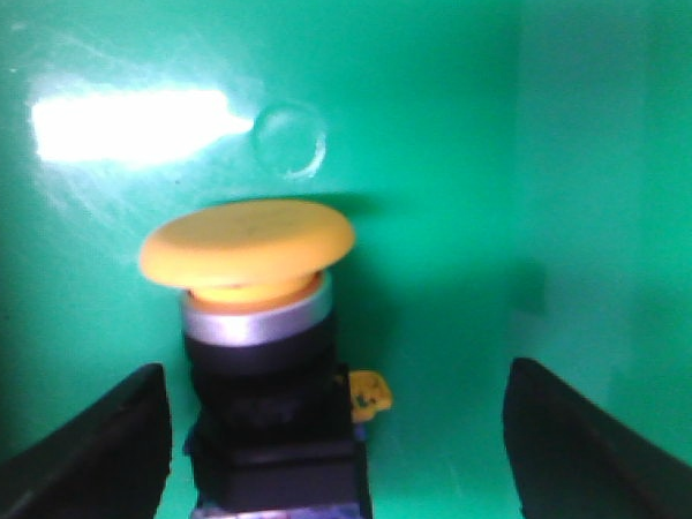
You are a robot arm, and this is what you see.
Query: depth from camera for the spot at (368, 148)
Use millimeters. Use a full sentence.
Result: The spot at (368, 148) has a depth from the camera of 121 mm.
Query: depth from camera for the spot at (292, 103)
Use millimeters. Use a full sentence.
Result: The spot at (292, 103) has a depth from the camera of 117 mm.
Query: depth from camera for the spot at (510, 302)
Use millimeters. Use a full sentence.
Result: The spot at (510, 302) has a depth from the camera of 132 mm.
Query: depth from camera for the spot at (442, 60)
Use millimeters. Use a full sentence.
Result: The spot at (442, 60) has a depth from the camera of 117 mm.
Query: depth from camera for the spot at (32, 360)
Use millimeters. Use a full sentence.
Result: The spot at (32, 360) has a depth from the camera of 129 mm.
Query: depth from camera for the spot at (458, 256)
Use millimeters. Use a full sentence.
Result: The spot at (458, 256) has a depth from the camera of 128 mm.
